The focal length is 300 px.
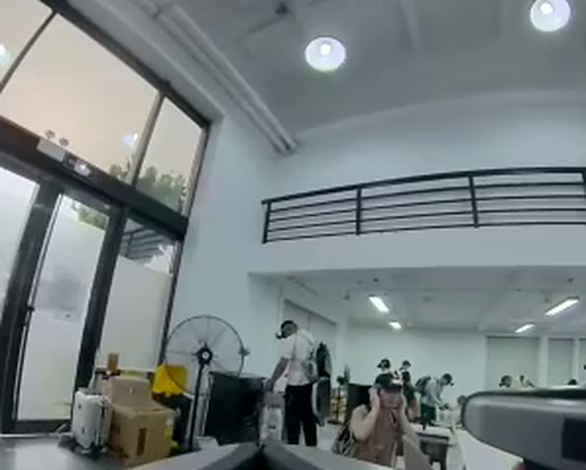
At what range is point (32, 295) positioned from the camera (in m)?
2.06

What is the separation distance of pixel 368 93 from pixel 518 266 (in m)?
3.48

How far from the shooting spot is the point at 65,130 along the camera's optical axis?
8.373 feet

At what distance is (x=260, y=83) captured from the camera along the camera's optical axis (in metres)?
5.08

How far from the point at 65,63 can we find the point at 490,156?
521.5 cm

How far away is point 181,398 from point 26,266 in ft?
6.89

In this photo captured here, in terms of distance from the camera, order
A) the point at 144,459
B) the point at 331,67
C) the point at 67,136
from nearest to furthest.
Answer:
the point at 144,459
the point at 67,136
the point at 331,67

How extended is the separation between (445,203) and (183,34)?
3.96 meters

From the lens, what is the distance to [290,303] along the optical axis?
586.3 centimetres

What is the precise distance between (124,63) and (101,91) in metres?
0.60

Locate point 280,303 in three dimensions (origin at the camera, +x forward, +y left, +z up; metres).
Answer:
(5.306, 0.223, -1.241)

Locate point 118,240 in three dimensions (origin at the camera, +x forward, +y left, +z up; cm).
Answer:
(296.3, 188.9, -0.4)

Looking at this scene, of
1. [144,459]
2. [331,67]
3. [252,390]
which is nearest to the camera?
[144,459]

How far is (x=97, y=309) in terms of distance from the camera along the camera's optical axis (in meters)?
2.60

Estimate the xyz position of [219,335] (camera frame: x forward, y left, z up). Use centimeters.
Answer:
(281.1, 74.0, -99.9)

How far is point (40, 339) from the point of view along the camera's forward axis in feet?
6.69

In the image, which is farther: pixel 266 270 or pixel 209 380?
pixel 266 270

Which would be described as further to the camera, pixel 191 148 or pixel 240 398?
pixel 191 148

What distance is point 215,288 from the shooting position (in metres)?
3.84

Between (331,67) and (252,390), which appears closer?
(252,390)

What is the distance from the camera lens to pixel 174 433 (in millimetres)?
2546

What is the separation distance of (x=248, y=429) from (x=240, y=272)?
224.0 centimetres

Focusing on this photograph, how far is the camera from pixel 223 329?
2.83 m
